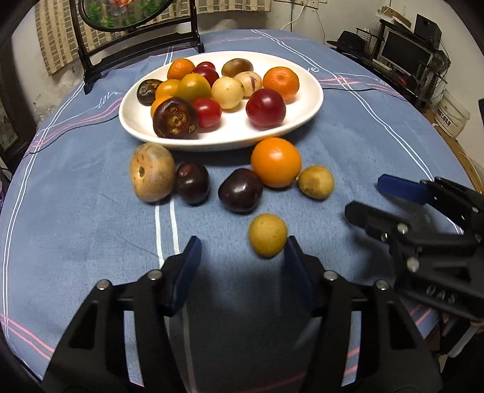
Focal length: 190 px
Q: Does this frame include the yellow-brown fruit? (Y/N)
A: Y
Q: Is there a tan round fruit in view? (Y/N)
A: Y
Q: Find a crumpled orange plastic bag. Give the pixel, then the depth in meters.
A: Not in the image
